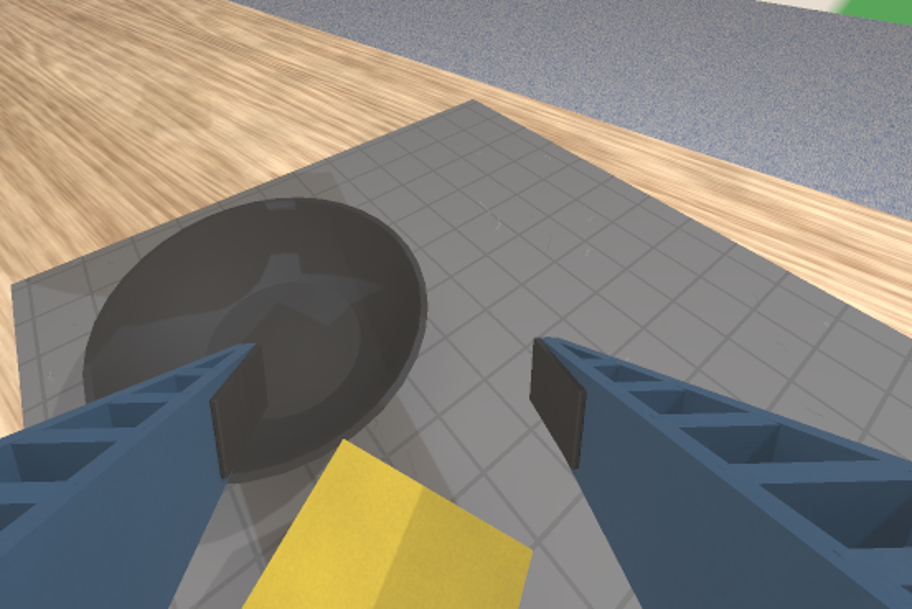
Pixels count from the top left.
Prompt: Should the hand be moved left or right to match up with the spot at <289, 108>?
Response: left

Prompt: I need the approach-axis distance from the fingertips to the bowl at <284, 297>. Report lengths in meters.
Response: roughly 0.112 meters

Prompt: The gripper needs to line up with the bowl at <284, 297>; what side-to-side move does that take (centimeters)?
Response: 6.2 centimeters left

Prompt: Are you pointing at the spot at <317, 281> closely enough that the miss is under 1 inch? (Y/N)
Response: N

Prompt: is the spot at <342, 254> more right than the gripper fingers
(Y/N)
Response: N

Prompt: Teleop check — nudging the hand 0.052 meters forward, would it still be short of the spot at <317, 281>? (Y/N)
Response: Y

